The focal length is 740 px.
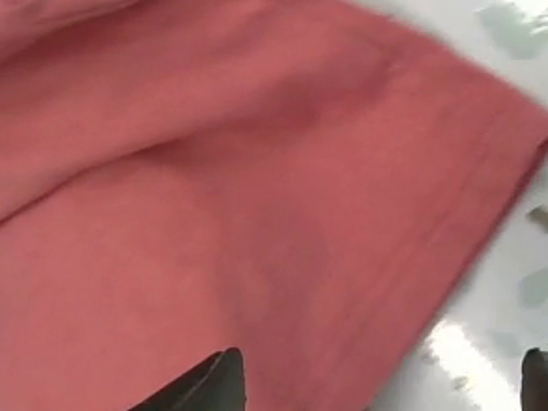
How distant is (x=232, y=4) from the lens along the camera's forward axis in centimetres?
23.6

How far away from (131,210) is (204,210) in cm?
2.6

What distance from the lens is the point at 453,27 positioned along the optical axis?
0.237 meters

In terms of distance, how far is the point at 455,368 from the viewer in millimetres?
239

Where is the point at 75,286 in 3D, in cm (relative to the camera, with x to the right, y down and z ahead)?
(-6.9, 3.0, 27.3)

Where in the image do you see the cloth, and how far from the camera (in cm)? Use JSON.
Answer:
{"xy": [113, 176], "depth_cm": 26.4}

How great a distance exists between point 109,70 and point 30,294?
9.1 centimetres

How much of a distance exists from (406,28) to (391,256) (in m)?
0.073

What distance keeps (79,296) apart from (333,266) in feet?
0.303

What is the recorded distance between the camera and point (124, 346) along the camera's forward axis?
0.266 metres

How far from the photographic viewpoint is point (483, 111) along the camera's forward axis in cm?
23.0

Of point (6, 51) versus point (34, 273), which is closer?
point (6, 51)

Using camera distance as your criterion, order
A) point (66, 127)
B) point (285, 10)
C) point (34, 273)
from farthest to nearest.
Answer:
point (34, 273), point (66, 127), point (285, 10)

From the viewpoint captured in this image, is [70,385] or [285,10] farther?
[70,385]

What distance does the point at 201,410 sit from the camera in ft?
0.377

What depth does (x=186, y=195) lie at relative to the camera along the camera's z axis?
25.8 centimetres

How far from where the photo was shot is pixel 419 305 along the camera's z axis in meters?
0.243

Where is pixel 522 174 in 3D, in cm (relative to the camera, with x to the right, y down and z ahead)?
(7.9, -1.0, 22.7)
